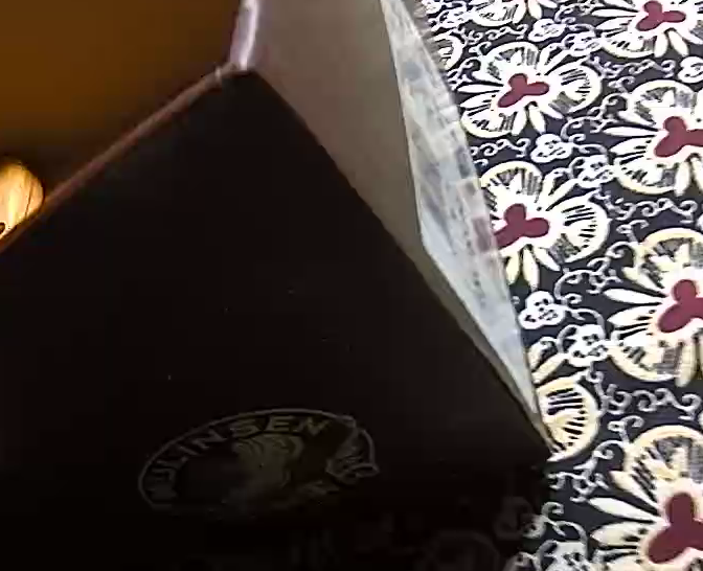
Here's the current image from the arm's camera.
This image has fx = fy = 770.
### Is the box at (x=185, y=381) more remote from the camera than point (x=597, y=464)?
No

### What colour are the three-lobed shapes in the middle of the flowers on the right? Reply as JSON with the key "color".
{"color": "dark red"}

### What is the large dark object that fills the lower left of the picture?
A box

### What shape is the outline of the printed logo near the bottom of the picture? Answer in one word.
Oval

